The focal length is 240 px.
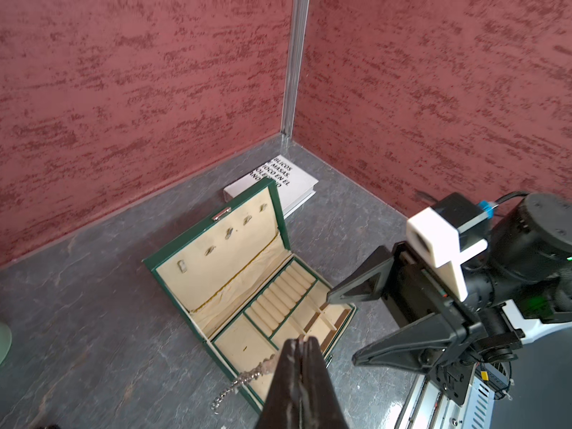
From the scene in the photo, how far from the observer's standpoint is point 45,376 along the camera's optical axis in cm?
40.5

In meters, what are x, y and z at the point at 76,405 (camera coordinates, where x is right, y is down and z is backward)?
(-0.316, 0.271, -0.388)

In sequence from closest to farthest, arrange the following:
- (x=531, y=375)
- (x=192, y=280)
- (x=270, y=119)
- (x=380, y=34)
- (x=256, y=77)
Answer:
(x=192, y=280) < (x=531, y=375) < (x=380, y=34) < (x=256, y=77) < (x=270, y=119)

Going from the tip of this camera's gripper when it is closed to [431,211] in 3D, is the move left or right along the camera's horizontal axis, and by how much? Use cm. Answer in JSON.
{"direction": "right", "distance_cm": 10.4}

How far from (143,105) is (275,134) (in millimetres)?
475

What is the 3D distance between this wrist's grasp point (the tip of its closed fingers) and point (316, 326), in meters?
0.39

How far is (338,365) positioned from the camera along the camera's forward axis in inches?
17.81

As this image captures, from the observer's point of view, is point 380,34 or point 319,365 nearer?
point 319,365

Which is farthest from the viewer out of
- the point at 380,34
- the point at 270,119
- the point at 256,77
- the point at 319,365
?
the point at 270,119

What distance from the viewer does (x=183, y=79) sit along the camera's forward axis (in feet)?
1.91

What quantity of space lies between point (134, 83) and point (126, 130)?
9.8cm

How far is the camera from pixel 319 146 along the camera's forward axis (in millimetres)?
903

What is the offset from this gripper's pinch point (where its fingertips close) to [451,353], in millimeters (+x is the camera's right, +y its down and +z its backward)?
(136, 62, -103)

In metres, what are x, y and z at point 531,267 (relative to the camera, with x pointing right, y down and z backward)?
(0.213, 0.043, -0.195)

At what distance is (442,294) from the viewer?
0.673ft

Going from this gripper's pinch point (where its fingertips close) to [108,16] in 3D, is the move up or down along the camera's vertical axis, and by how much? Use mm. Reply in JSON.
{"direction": "up", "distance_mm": 367}

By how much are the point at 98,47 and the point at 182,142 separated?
255 mm

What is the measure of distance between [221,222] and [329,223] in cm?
35.4

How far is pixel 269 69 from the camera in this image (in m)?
0.76

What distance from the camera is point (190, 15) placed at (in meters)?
0.52

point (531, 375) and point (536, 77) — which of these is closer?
point (536, 77)

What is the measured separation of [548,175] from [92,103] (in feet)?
3.12

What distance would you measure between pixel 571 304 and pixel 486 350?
0.23 m

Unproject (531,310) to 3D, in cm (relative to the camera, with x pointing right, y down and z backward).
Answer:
(25.9, 9.4, -23.7)

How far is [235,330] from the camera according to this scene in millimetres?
429

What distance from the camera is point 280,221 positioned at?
492mm

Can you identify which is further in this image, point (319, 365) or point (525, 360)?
point (525, 360)
